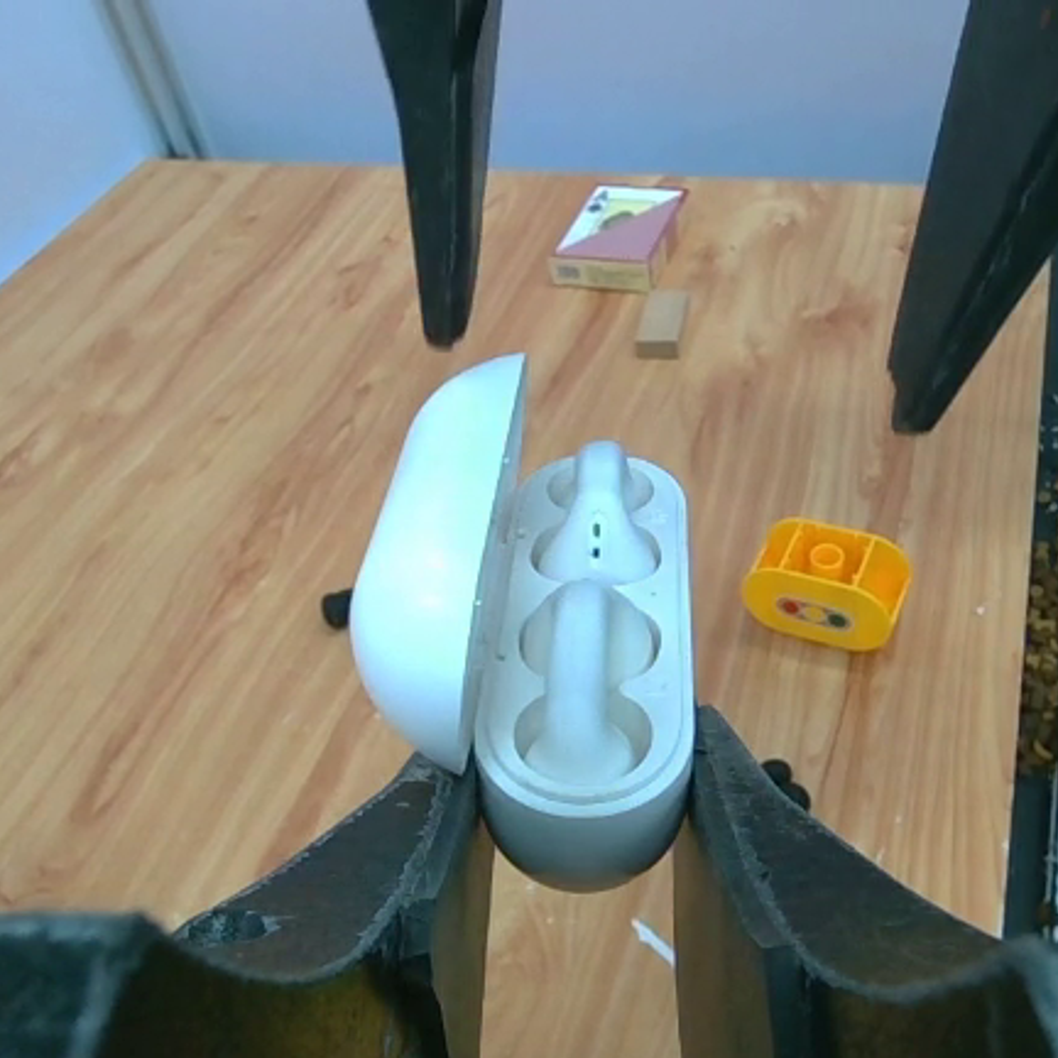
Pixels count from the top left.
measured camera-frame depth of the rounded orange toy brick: 41.9 centimeters.
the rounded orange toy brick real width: 6.5 centimeters.
